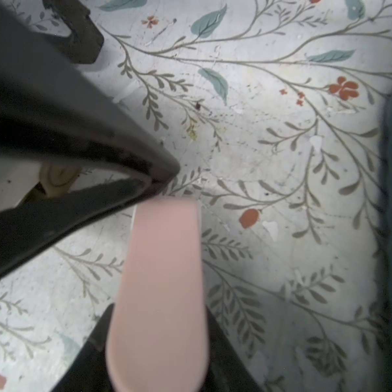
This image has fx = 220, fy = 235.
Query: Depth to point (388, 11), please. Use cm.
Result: 16cm
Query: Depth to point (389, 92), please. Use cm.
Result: 15cm
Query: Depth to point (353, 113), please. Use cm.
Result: 14cm
